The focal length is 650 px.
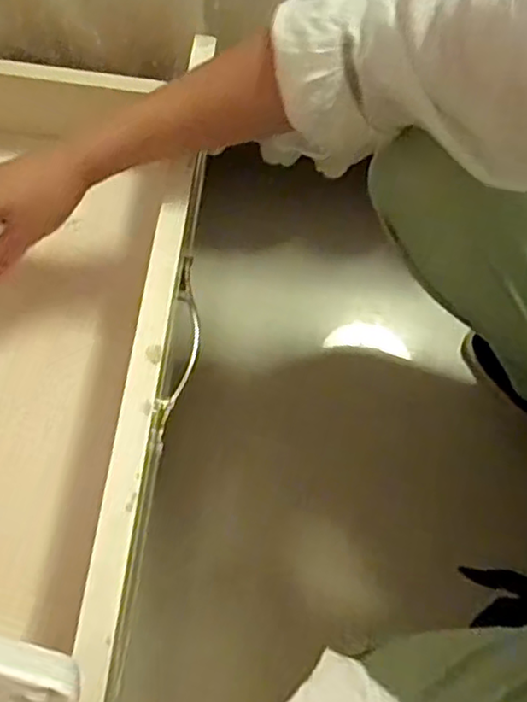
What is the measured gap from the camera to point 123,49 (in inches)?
20.13

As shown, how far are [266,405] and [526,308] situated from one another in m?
0.332

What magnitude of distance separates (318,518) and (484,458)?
0.173 m

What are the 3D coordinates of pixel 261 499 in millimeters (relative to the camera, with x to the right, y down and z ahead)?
(-3, 128, 696)

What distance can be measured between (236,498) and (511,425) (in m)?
0.278

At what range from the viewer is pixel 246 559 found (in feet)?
2.234

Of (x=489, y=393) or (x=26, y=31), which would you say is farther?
(x=489, y=393)

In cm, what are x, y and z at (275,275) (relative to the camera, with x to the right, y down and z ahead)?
(1.2, -8.8, 71.6)

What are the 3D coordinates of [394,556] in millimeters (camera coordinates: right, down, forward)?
(119, 173, 687)

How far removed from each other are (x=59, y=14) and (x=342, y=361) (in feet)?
1.445

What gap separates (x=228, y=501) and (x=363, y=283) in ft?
0.838

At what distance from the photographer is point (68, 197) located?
1.231 ft

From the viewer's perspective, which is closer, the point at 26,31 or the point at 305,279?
the point at 26,31

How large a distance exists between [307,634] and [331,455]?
5.78 inches

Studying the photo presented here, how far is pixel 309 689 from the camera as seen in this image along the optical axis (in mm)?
302

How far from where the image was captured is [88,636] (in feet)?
1.160

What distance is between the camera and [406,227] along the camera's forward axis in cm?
44.2

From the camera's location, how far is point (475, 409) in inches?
27.67

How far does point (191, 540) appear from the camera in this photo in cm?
67.9

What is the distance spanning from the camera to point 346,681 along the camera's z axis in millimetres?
306
